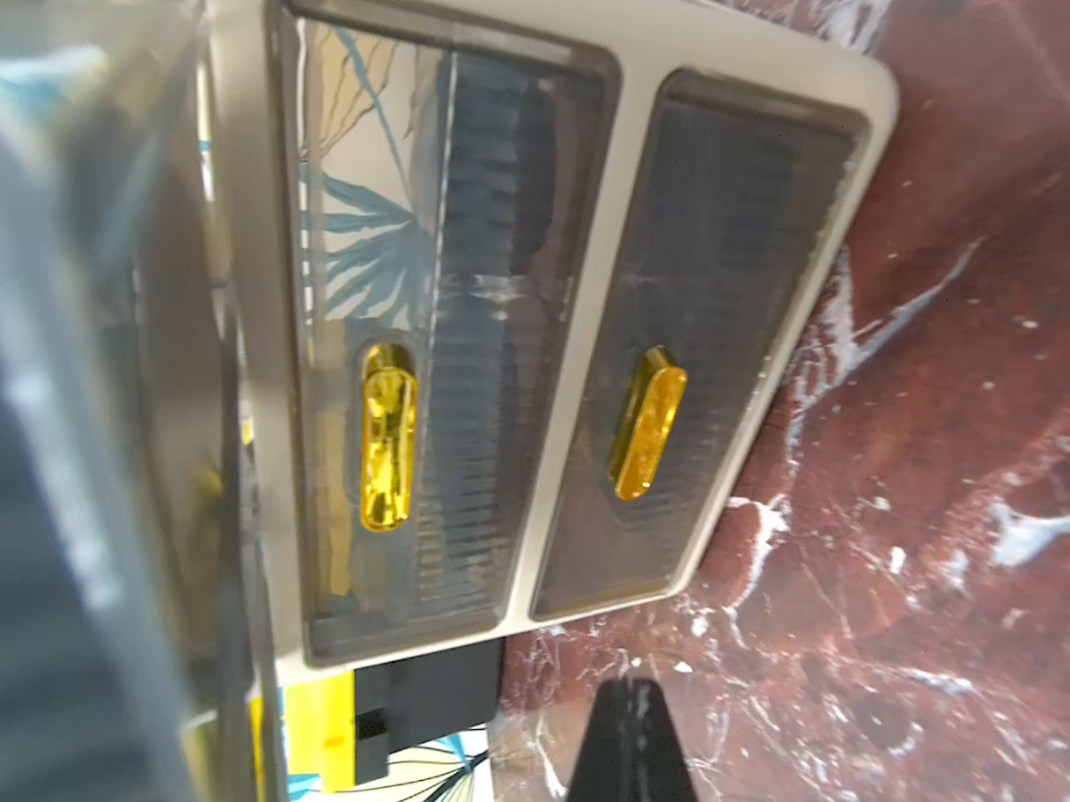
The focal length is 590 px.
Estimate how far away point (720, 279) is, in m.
0.173
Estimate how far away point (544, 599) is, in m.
0.224
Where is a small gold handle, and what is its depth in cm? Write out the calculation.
Pixel: (659, 377)
Endpoints: (620, 497), (668, 354)
Apparent size = sqrt((668 - 620)**2 + (497 - 354)**2) = 151 px
Actual size ~ 4.9 cm
Distance from the camera = focal length * actual size / apparent size = 590 * 4.9 / 151 = 19.1 cm
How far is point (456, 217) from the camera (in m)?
0.135
